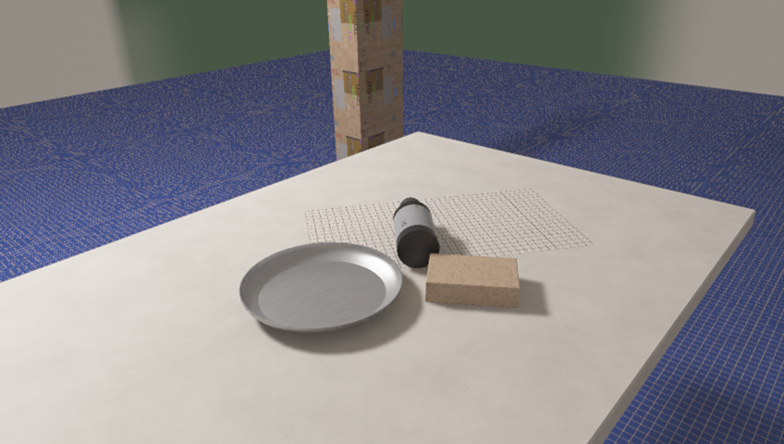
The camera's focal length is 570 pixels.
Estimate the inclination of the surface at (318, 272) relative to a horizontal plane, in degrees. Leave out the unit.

0

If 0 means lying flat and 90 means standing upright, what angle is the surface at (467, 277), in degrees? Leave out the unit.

0

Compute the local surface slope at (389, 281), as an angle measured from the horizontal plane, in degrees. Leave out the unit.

29

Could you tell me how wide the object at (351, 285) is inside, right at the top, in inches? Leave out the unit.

7

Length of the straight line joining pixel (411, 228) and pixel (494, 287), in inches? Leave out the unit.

5

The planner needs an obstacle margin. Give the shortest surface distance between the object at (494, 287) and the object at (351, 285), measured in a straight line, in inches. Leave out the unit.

1

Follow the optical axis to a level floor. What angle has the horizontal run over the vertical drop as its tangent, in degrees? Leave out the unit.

64

